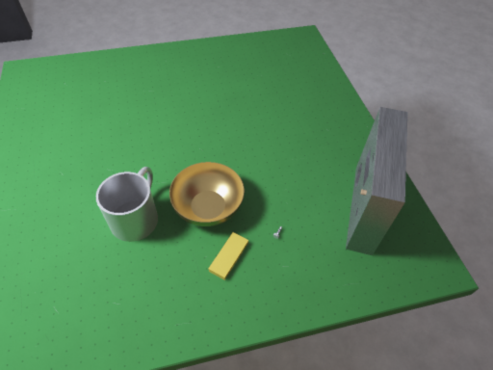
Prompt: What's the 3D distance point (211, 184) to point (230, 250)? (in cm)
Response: 13.7 centimetres.

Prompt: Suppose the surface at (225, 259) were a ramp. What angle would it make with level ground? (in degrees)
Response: 0 deg.

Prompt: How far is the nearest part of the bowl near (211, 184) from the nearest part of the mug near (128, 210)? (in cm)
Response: 2.6 centimetres.

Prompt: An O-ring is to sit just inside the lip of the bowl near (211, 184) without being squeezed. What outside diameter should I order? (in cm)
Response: 12.1 centimetres.

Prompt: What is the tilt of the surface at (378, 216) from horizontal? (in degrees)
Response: 90 deg.

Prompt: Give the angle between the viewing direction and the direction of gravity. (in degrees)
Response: 37 deg.

